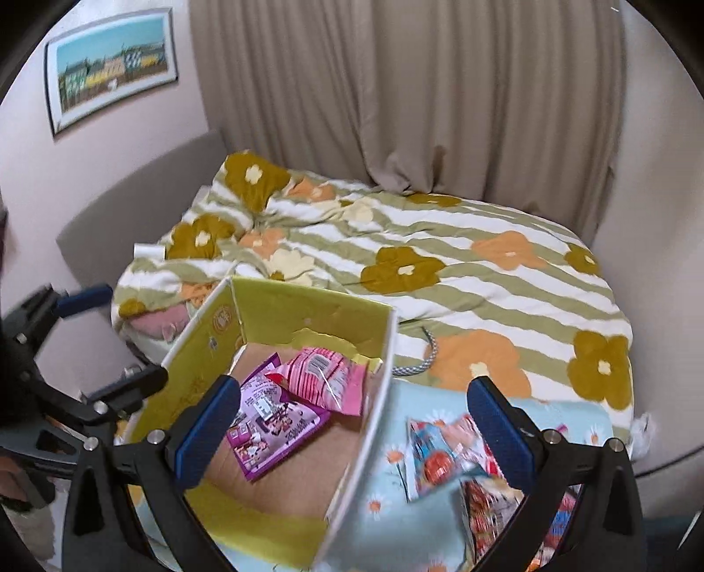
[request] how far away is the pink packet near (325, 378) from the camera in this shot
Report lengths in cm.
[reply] 30.7cm
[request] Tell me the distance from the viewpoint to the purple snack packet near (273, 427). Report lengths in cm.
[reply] 28.3cm
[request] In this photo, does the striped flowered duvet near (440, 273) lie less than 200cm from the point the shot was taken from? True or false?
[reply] true
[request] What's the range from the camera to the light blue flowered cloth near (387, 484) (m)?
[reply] 0.284m
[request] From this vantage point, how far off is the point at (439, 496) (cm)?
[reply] 26.4cm
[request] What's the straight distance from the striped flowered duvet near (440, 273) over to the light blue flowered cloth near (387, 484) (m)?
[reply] 0.628m
